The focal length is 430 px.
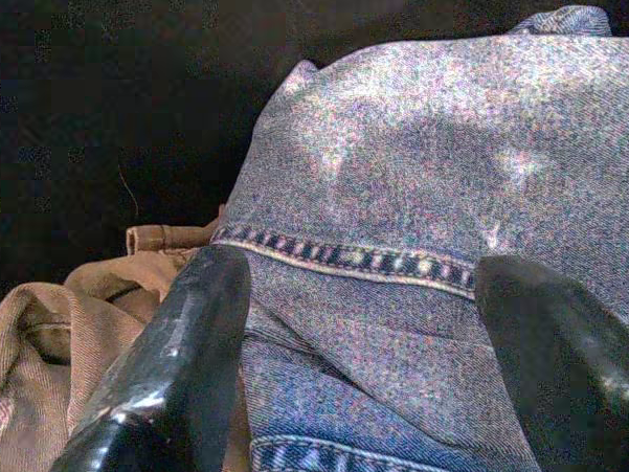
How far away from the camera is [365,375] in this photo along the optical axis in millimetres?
114

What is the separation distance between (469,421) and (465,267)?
0.041 metres

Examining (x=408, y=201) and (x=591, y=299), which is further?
(x=408, y=201)

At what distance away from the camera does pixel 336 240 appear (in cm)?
13.4

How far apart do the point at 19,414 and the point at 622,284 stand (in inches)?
6.48

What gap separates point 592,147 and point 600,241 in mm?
25

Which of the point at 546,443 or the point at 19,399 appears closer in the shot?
the point at 546,443

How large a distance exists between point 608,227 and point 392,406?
0.073 m

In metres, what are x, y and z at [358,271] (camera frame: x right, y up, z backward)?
(0.013, -0.010, -0.126)

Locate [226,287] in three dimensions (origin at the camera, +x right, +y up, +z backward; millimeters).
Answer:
(-17, -10, -82)

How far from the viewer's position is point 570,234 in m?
0.115

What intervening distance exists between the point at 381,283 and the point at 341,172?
0.055 m

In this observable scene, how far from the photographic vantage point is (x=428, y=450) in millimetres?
107

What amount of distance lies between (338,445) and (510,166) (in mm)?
91

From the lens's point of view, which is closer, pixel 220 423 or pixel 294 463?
pixel 220 423

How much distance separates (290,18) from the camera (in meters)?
0.170

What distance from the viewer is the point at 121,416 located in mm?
54

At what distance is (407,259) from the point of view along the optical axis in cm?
12.4

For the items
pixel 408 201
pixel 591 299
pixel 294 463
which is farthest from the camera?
pixel 408 201

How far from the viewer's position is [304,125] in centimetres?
15.7

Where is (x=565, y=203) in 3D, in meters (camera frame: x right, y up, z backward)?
(0.069, 0.009, -0.116)

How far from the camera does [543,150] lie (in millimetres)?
120

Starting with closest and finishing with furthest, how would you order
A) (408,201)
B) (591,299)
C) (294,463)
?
1. (591,299)
2. (294,463)
3. (408,201)
